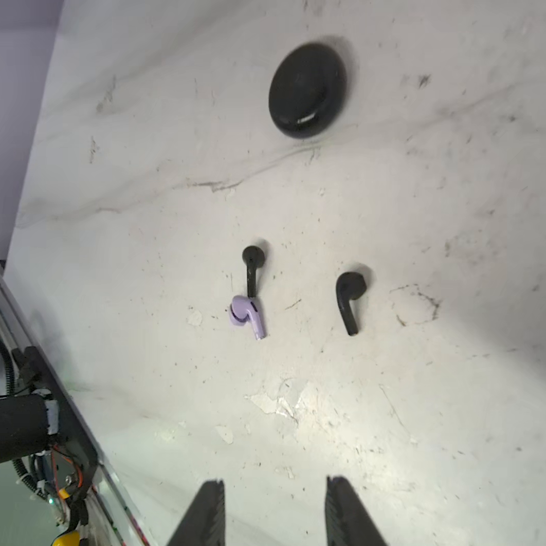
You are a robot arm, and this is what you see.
Is the black earbud at (350, 286) right or left of the gripper's fingertips from this viewpoint?
right

Given that the lilac earbud at (243, 311) won't move, must the black earbud at (350, 286) go left or right to reach it?
left

Looking at this image, if the gripper moves 16 centimeters forward, will the fingertips stop short of the black earbud at (350, 286)? Return a boolean.
false

